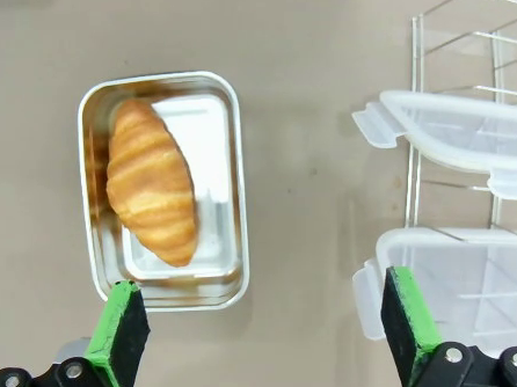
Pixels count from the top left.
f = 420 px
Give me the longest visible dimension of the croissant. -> About 0.134 meters.
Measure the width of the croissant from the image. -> About 0.070 meters.
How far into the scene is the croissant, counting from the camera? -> About 0.323 meters.
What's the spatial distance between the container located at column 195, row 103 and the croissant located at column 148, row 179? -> About 0.084 meters.
